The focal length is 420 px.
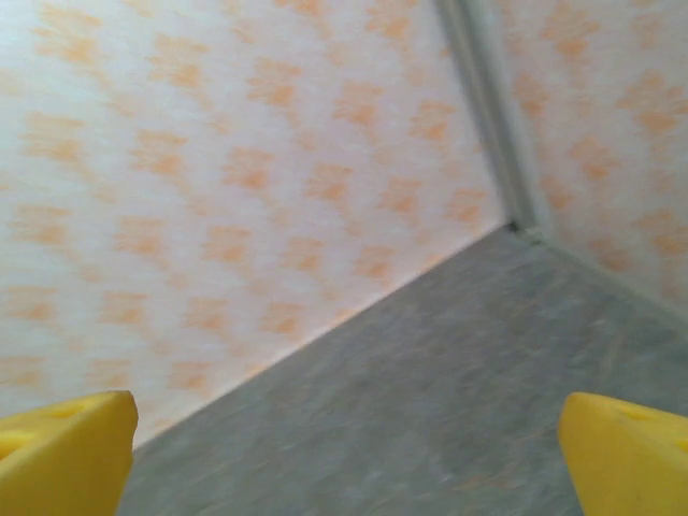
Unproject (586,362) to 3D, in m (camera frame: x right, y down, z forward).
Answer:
(0.199, 0.090, 0.348)

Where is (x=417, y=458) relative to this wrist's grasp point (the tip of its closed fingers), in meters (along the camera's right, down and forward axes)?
(0.058, 0.136, 0.258)

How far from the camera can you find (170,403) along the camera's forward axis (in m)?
0.557

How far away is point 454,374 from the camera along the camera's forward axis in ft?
1.318

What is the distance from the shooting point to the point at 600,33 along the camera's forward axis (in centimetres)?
31.1

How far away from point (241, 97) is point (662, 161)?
387 millimetres

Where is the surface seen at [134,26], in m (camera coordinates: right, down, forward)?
(-0.201, -0.215, 0.391)

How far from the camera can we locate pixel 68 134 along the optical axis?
412mm

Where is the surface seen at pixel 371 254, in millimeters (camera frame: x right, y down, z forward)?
(30, 0, 551)

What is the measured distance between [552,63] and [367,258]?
0.972 ft

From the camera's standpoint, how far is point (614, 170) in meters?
0.382

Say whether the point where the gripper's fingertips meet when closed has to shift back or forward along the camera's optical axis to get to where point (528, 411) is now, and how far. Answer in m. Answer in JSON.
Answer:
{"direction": "forward", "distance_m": 0.246}

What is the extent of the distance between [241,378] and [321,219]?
24.2 centimetres

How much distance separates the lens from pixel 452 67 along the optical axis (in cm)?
48.2

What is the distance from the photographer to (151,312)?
0.504 meters

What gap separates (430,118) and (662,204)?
0.254 m

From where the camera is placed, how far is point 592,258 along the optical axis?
0.451 m

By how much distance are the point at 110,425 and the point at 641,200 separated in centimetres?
43.1

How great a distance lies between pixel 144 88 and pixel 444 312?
1.281 ft

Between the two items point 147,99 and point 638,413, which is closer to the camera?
point 638,413

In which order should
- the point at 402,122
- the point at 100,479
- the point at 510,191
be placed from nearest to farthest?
the point at 100,479 → the point at 402,122 → the point at 510,191

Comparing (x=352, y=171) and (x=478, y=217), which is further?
(x=478, y=217)

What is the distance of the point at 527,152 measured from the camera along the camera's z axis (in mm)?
495

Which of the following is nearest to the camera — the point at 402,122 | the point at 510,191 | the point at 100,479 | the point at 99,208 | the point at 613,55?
the point at 100,479

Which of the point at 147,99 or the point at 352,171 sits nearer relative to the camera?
the point at 147,99

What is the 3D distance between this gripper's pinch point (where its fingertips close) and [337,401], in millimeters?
370

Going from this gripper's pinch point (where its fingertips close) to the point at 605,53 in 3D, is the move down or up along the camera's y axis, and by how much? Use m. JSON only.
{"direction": "up", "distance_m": 0.188}
